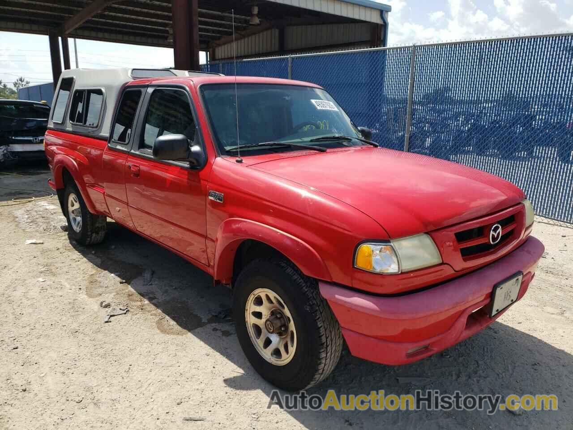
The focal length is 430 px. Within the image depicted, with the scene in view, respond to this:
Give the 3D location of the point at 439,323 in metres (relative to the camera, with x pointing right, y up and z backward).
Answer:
(0.77, -0.55, -2.16)

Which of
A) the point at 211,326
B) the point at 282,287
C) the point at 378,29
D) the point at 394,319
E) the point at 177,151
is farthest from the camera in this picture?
the point at 378,29

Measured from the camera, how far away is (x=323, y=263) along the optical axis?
2.22 meters

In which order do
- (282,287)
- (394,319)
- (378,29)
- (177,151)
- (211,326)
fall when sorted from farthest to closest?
1. (378,29)
2. (211,326)
3. (177,151)
4. (282,287)
5. (394,319)

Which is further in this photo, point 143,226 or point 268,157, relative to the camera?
point 143,226

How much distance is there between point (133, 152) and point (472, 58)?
5.50 meters

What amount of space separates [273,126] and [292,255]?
53.6 inches

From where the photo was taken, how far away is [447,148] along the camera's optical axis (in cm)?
712

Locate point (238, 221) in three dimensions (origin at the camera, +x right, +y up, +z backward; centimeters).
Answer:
(-29, -4, -265)

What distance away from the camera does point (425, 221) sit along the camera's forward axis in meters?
2.22

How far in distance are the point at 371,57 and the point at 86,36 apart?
16.1 m

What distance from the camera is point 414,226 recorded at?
7.16 feet

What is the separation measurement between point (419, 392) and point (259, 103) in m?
2.36

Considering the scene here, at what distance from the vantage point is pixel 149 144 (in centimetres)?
361

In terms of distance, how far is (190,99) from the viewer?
3.20 m

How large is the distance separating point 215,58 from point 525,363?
21386 mm

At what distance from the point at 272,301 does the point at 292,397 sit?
0.61m

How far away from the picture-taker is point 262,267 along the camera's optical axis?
2561 millimetres

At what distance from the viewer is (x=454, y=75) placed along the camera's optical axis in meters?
6.95

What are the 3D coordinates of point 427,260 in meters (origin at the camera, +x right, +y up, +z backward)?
(0.72, -0.23, -2.18)

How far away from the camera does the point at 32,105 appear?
10.6 metres

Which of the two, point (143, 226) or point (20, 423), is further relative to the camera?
point (143, 226)

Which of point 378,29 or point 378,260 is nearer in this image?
point 378,260
